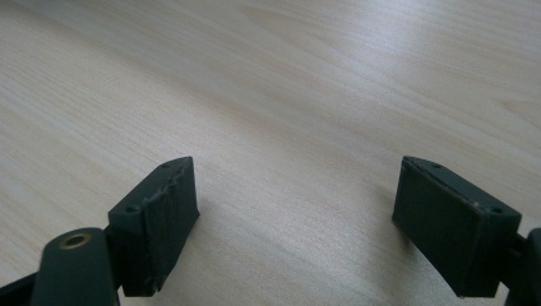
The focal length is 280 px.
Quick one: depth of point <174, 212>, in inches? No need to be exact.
3
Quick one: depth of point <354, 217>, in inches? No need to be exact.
4
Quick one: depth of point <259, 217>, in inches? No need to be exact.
4
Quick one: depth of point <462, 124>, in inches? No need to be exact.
5
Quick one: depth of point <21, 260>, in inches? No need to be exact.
4
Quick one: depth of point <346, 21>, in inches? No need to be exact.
6
